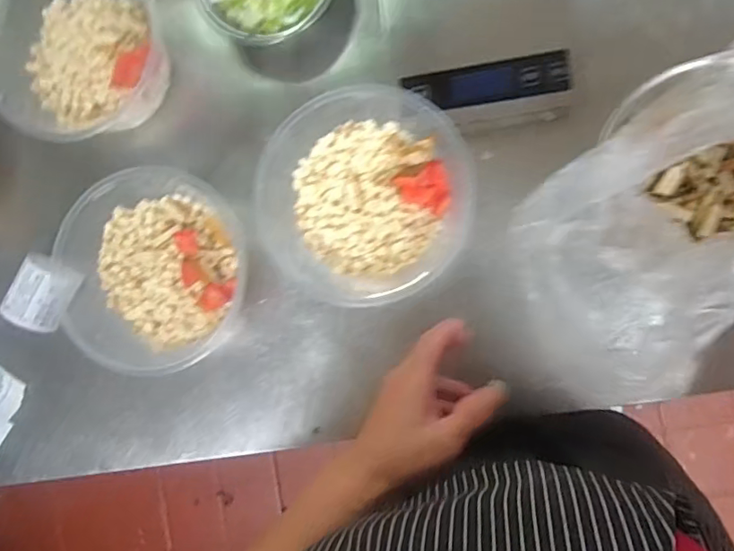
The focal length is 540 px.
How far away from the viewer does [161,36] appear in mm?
494

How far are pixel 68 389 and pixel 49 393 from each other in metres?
0.02

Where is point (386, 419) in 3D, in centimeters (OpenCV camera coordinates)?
(1.4, 9.8, 36.6)

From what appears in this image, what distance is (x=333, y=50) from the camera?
1.686 ft

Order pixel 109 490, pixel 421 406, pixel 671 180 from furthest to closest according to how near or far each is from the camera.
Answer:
1. pixel 109 490
2. pixel 671 180
3. pixel 421 406

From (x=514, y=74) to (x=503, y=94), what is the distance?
18 millimetres

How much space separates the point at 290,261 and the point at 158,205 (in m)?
0.13

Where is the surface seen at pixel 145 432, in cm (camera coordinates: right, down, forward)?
(-21.4, 15.2, 52.2)

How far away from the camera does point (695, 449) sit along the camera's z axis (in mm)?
1132

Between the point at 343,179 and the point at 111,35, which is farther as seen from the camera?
the point at 111,35

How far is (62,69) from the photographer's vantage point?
498 mm

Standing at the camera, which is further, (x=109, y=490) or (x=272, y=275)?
(x=109, y=490)

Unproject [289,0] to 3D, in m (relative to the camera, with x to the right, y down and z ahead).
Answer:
(-0.069, -0.245, 0.480)

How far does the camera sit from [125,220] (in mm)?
481

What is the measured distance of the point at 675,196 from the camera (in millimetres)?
432

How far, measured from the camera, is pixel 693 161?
42.1 centimetres

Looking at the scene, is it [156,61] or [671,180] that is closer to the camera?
[671,180]

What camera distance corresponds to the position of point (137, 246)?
0.48 m

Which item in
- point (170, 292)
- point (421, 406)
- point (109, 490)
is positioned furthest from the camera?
point (109, 490)

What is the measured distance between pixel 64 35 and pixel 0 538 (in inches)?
58.74

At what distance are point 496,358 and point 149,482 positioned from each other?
1120mm

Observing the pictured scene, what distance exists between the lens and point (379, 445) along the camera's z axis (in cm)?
35.8

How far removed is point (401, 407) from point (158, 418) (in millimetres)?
278
